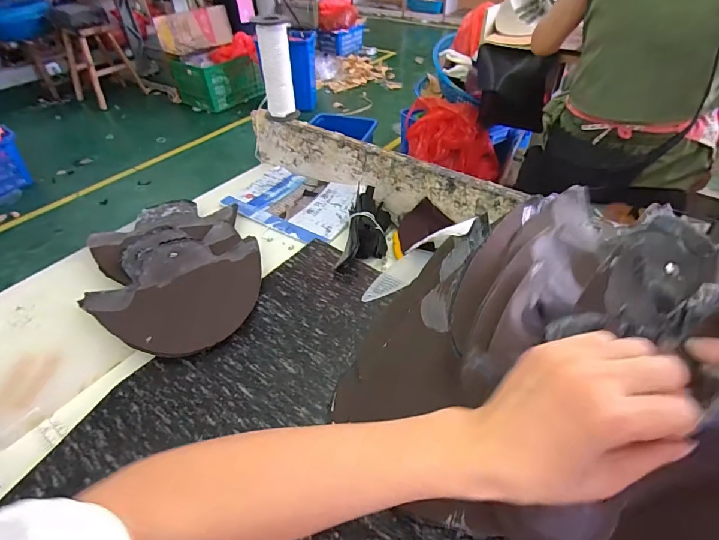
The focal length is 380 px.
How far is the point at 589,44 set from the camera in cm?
87.2

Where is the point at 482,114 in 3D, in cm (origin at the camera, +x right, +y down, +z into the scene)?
(46.7, -59.1, 146.8)

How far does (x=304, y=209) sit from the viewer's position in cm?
60.7

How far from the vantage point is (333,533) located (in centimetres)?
28.3

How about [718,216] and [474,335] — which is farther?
[718,216]

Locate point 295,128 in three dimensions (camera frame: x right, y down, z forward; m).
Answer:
(-0.103, -0.227, 0.619)

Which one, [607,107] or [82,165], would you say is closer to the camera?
[607,107]

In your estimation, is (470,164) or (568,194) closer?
(568,194)

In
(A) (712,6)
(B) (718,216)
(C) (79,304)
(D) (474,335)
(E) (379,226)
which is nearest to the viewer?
(D) (474,335)

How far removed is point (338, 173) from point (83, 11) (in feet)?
7.342

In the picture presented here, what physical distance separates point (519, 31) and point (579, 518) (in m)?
1.490

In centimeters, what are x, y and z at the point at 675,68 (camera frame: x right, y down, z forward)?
(65.7, -41.8, 80.0)

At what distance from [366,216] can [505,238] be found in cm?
23.8

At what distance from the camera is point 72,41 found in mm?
2162

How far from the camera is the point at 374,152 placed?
0.556 m

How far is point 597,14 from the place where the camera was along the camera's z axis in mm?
829

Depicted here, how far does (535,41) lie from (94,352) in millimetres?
1149

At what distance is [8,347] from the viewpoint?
1.304ft

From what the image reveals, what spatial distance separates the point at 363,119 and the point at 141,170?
1.263m

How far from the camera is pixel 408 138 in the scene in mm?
1751

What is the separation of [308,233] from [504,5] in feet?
3.972

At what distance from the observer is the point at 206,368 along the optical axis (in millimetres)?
389

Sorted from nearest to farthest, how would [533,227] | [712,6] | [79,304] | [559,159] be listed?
[533,227] < [79,304] < [712,6] < [559,159]
